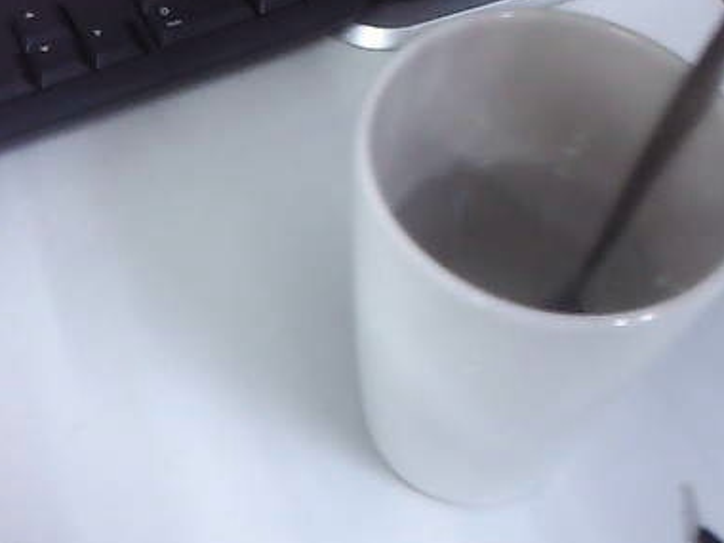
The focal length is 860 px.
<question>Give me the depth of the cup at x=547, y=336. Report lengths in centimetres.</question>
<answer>15.3 centimetres</answer>
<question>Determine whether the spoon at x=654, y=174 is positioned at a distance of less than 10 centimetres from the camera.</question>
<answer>No</answer>
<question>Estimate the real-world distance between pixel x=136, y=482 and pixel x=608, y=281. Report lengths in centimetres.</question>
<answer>15.0 centimetres</answer>
